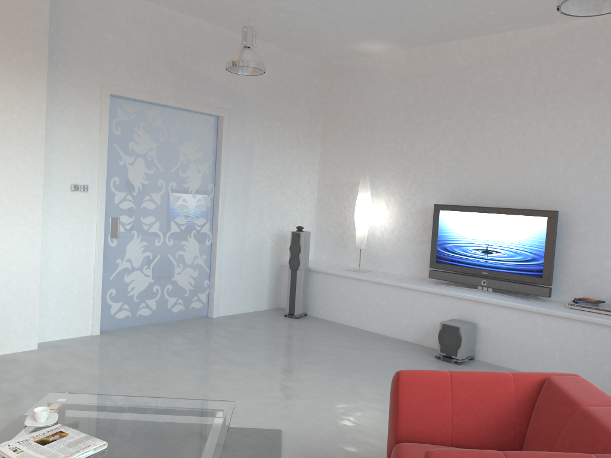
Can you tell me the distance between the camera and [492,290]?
589 centimetres

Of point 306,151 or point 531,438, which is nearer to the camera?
point 531,438

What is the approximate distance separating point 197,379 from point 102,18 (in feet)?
11.9

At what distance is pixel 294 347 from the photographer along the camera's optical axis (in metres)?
5.43

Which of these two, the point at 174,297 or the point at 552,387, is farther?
the point at 174,297

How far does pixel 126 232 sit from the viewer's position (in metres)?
5.72

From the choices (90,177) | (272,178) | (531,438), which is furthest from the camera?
(272,178)

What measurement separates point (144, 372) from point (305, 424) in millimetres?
1589

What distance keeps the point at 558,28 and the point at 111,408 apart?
5.41 m

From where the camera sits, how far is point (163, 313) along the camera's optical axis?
20.1ft

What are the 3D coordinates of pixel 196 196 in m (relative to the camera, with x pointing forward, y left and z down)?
(6.34, 1.30, -0.39)

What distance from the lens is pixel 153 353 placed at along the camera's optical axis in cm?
495

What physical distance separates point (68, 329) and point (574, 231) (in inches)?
203

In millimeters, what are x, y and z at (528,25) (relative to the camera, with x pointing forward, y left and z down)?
(5590, -2354, -2146)

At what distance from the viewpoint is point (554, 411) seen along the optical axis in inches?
93.1

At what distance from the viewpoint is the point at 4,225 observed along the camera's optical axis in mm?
4577

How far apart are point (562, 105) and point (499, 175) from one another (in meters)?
0.94

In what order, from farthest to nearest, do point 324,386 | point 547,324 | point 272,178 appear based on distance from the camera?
point 272,178, point 547,324, point 324,386

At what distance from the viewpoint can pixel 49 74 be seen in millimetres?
4932

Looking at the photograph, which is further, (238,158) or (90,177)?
(238,158)

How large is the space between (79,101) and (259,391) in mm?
3274

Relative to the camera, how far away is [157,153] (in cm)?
591

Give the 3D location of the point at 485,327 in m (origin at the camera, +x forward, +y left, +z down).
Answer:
(5.36, -1.82, 1.00)
